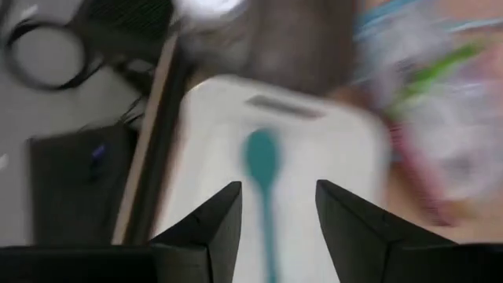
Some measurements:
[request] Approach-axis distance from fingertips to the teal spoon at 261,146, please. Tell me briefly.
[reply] I'd say 0.136 m.
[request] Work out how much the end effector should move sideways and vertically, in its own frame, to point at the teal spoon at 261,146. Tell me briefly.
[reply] It's 0.003 m left and 0.032 m down.
